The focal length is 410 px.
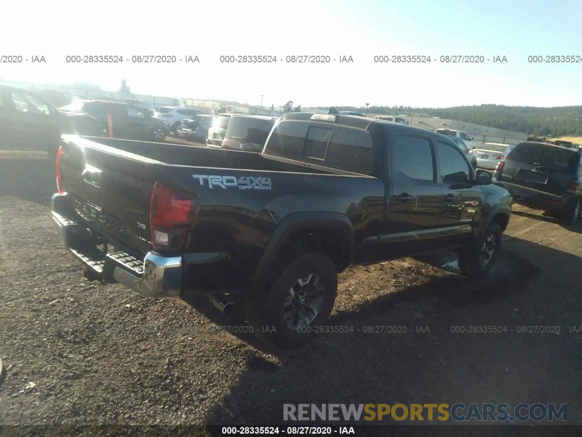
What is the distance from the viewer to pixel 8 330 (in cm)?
336

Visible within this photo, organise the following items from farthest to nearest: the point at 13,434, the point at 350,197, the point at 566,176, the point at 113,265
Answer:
the point at 566,176, the point at 350,197, the point at 113,265, the point at 13,434

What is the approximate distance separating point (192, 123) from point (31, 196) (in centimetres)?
1418

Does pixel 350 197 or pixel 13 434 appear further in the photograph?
pixel 350 197

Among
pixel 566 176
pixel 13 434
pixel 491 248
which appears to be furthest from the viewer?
pixel 566 176

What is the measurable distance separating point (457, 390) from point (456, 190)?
8.31 ft

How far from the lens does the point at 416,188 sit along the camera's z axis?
4.37m

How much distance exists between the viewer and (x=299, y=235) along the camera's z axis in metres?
3.47

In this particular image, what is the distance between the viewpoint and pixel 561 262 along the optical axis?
272 inches

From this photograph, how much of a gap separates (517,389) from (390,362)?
1022 mm

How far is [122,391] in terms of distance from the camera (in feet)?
9.36

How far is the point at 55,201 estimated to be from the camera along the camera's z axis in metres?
3.84

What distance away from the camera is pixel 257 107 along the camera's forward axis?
46.8m

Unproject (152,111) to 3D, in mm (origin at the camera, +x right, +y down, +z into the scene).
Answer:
(-8206, -6323, 24406)

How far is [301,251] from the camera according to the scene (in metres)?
3.42

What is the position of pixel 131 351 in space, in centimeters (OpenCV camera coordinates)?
(-127, 106, 329)

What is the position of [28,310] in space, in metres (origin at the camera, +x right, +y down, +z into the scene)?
(-2.34, 0.82, 3.67)

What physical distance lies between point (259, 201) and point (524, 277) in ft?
16.0

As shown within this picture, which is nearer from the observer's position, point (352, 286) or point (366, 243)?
point (366, 243)

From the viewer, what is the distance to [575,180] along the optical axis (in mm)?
9453

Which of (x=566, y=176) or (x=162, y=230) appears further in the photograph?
(x=566, y=176)

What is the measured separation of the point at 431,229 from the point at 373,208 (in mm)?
1214

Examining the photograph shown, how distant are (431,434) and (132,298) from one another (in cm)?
292
